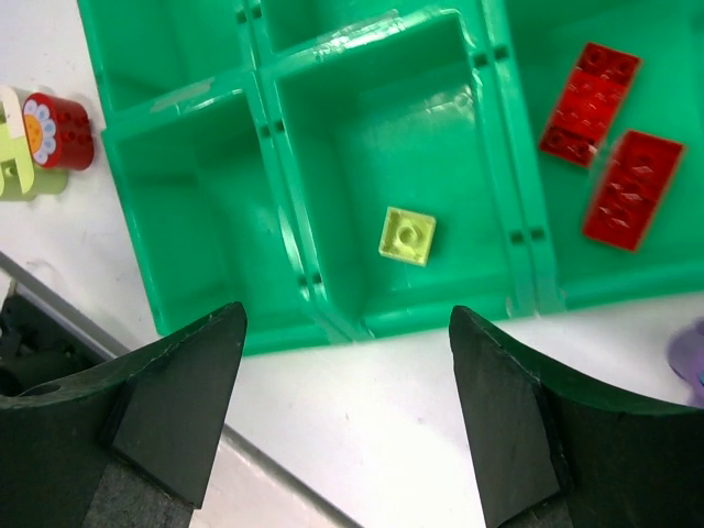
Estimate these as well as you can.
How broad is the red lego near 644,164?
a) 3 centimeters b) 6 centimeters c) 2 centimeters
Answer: a)
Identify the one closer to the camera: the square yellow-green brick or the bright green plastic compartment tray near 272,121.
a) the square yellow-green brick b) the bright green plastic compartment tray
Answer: b)
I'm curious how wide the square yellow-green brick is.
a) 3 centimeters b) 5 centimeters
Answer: a)
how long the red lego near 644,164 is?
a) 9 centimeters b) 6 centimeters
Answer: b)
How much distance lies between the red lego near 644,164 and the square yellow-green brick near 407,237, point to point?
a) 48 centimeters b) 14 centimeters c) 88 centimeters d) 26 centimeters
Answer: b)
